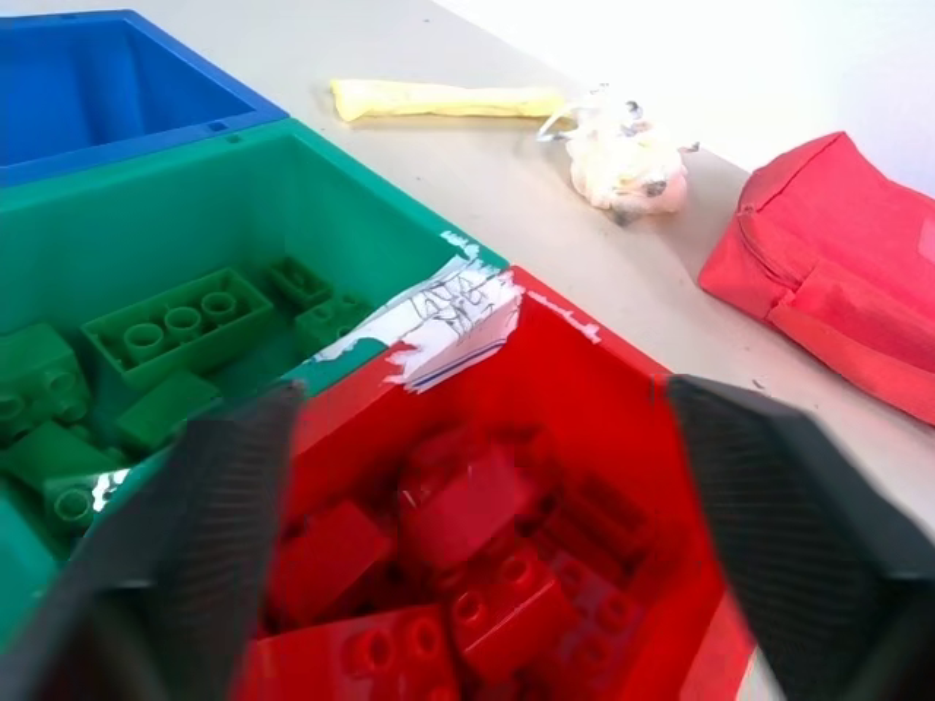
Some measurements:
Looking at the picture, what's the actual width of the red block at pixel (326, 568)? Answer in a sentence.
Side to side, the width of the red block at pixel (326, 568) is about 34mm.
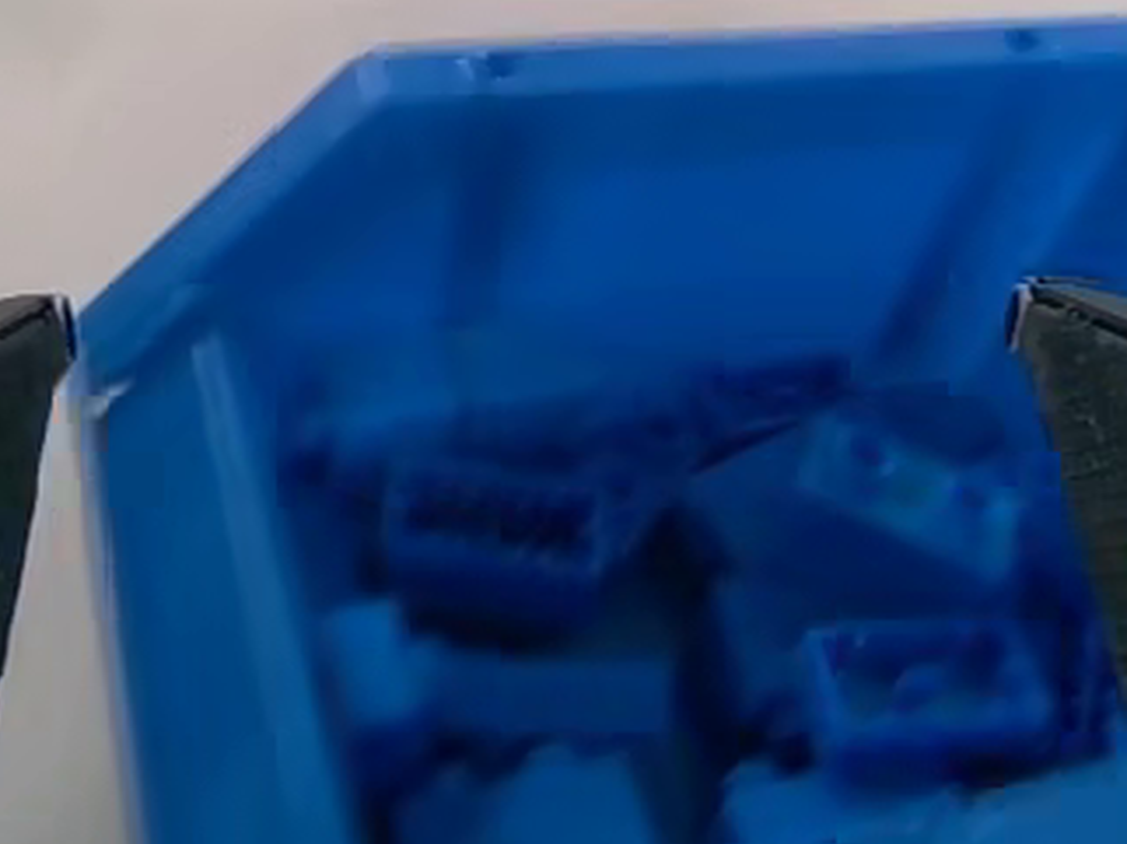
Looking at the picture, what's the actual width of the block at pixel (925, 698)? Answer in a sentence.
Side to side, the width of the block at pixel (925, 698) is about 21mm.
